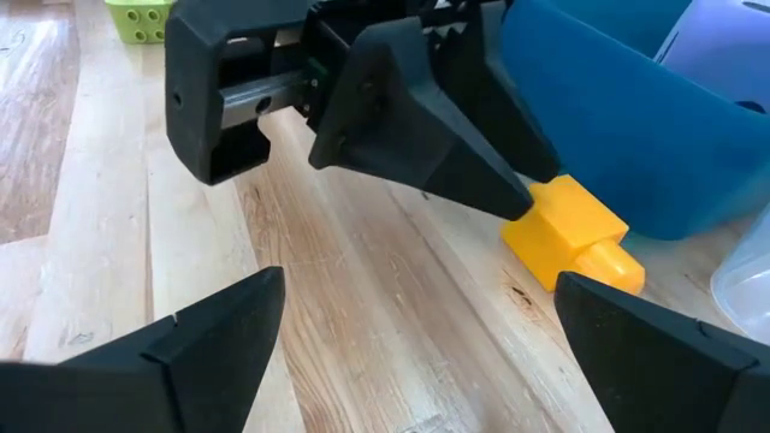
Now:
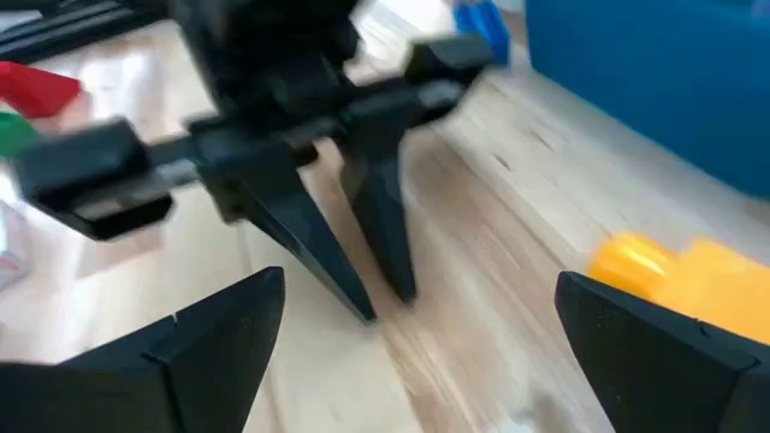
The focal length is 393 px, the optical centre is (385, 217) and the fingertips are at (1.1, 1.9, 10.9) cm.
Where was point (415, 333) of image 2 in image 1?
[317, 349]
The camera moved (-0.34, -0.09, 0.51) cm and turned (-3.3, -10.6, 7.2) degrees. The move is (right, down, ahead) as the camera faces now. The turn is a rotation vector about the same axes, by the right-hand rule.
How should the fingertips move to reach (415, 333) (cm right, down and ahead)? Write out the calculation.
In image 1: (317, 349)
Lens distortion: small
With the camera's turn undone = (317, 349) rotated by (3.3, 10.6, -7.2) degrees = (406, 326)
Disparity in x = 406 - 415 = -9 px, too small to triangulate
Estimated depth ~ 15.1 cm
Right of the camera = (x - centre x) * depth / focal length = (415 - 385) * 15.1 / 393 = 1.2 cm
Down from the camera = (y - centre y) * depth / focal length = (333 - 217) * 15.1 / 393 = 4.5 cm
From the fingertips = (right, down, depth) - fingertips = (1.2, 4.5, 15.1) - (1.1, 1.9, 10.9) = (0.1, 2.6, 4.2) cm
Between the fingers? no
